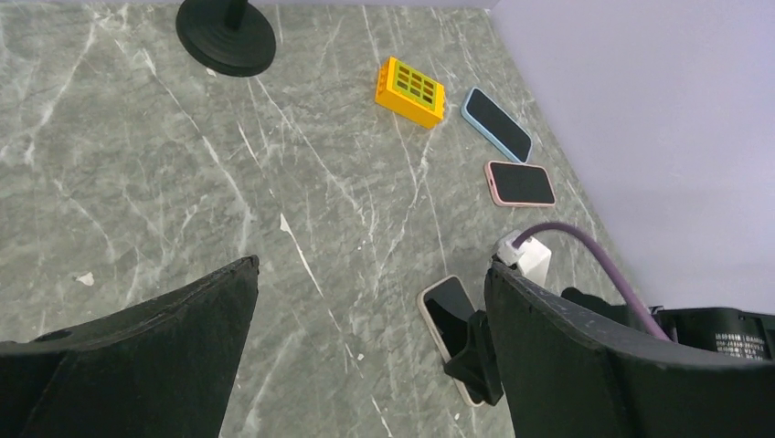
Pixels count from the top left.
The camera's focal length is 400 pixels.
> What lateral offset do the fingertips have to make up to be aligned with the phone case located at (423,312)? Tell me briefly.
Close to 5.0cm to the right.
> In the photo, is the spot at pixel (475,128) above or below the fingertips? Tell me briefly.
The spot at pixel (475,128) appears above the fingertips in the photo.
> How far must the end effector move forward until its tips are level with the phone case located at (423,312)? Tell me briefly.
About 13.7cm, forward only.
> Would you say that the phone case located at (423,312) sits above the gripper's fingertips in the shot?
No.
